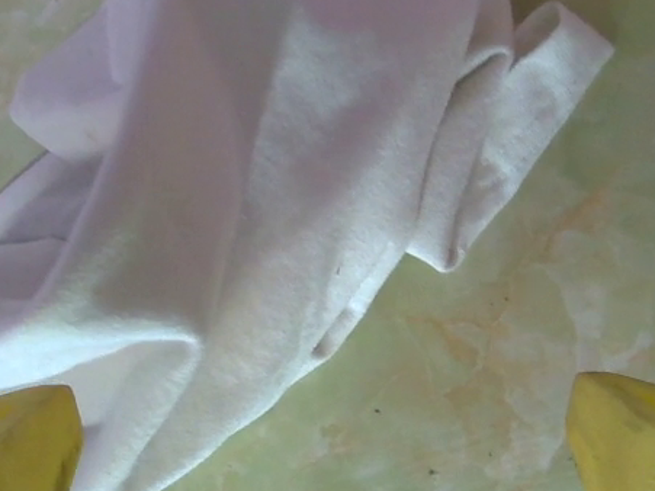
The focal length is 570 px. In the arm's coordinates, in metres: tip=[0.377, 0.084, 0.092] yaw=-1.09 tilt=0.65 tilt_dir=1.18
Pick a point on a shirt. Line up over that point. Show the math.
Shirt: at (279, 156)
Going straight down, the gripper lands at: (440, 321)
Offset right in the image ≈ -0.018 m
Offset up in the image ≈ 0.044 m
Image right, in the arm's axes = (cos(yaw), sin(yaw)) = (cos(-1.09), sin(-1.09)) = (0.462, -0.887)
Image up, in the arm's axes = (-sin(yaw), cos(yaw)) = (0.887, 0.462)
Move = offset right * image right + offset up * image up = -0.018 * (0.462, -0.887) + 0.044 * (0.887, 0.462) = (0.031, 0.036) m
New position = tip + move = (0.377, 0.084) + (0.031, 0.036) = (0.408, 0.120) m
Distance to move = sqrt(0.031^2 + 0.036^2) = 0.048 m
Already lined up (within 0.02 m)? 0.048 >= 0.02, so no
